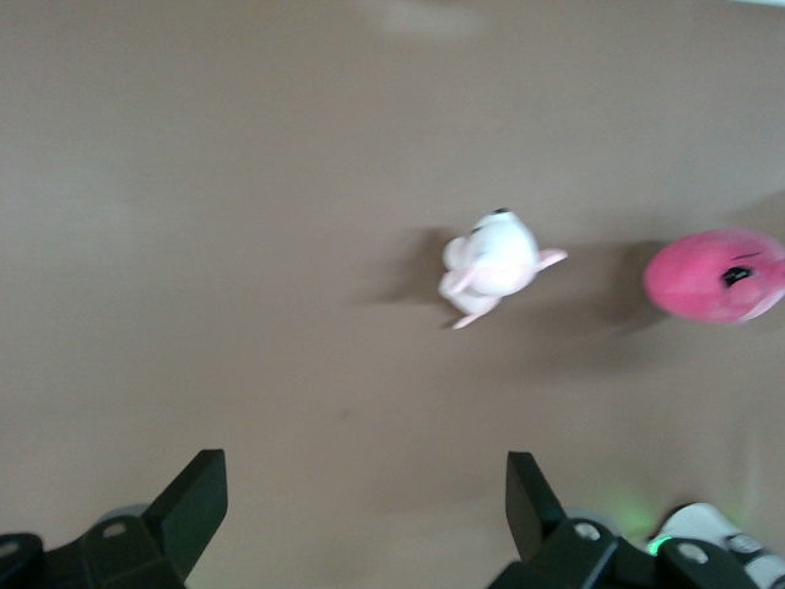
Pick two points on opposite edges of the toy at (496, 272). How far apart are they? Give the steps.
Physical span ~ 9.5 cm
Edges: (470, 236), (511, 293)
Apparent span = sqrt((511 - 470)**2 + (293 - 236)**2) = 70 px
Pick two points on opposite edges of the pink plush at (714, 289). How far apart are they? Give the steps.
Physical span ~ 14.1 cm
Edges: (714, 231), (714, 322)
Apparent span = 322 - 231 = 91 px
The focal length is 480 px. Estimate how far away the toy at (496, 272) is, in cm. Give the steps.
Depth = focal length * physical span / apparent span = 480 * 9.5 / 70 = 65.1 cm
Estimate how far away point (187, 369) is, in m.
0.676
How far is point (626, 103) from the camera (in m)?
0.797
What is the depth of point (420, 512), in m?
0.783
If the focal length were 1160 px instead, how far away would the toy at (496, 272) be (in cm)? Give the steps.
Depth = focal length * physical span / apparent span = 1160 * 9.5 / 70 = 157.4 cm
